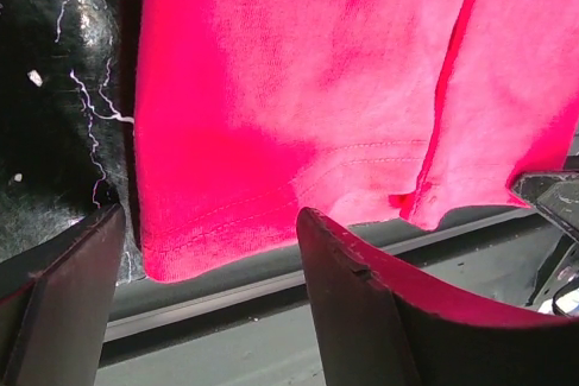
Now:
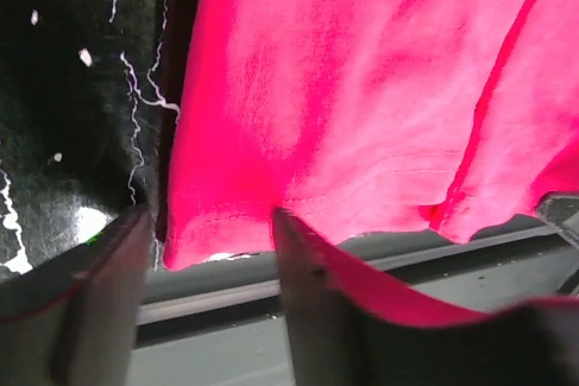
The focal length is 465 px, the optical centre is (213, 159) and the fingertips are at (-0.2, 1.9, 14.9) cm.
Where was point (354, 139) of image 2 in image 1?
[314, 133]
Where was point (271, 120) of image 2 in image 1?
[227, 121]
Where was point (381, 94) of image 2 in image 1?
[336, 90]
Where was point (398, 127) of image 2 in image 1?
[359, 118]
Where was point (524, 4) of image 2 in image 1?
out of view
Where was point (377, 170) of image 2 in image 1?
[341, 159]
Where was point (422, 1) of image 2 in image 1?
[366, 0]
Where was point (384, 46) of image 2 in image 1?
[337, 45]
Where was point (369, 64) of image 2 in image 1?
[322, 63]
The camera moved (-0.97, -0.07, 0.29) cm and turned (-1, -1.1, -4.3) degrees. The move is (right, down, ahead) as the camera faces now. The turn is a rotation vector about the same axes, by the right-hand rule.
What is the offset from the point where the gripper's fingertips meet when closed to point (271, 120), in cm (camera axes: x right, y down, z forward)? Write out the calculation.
Match in image 1: (227, 121)
Lens distortion: small
With the camera's turn undone = (227, 121) rotated by (1, 1.1, 4.3) degrees = (239, 114)
Shift in x = 239 - 271 = -32 px
Pixels from centre = 239 - 213 = 26 px
Depth = (focal length * move right - pixels from centre * move ahead) / shift = (465 * (-0.97) - 26 * 0.29) / (-32) = (-451.05 - 7.54) / (-32) = -458.59 / (-32) = 14.3 cm
Right of the camera = (x - centre x) * depth / focal length = (271 - 213) * 14.3 / 465 = 1.8 cm
Down from the camera = (y - centre y) * depth / focal length = (120 - 159) * 14.3 / 465 = -1.2 cm
From the fingertips = (right, down, depth) - fingertips = (1.8, -1.2, 14.3) - (-0.2, 1.9, 14.9) = (2.0, -3.1, -0.6) cm
If I closed now, would that point be between the fingertips? no
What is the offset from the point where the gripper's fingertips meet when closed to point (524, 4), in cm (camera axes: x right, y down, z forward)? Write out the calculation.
Match in image 1: out of view, so can't triangulate
Estimated depth ~ 15.4 cm
Right of the camera ~ 10.5 cm
Down from the camera ~ -5.2 cm
From the fingertips = (right, down, depth) - fingertips = (10.5, -5.2, 15.4) - (-0.2, 1.9, 14.9) = (10.7, -7.1, 0.5) cm
If I closed now, would that point be between the fingertips? no
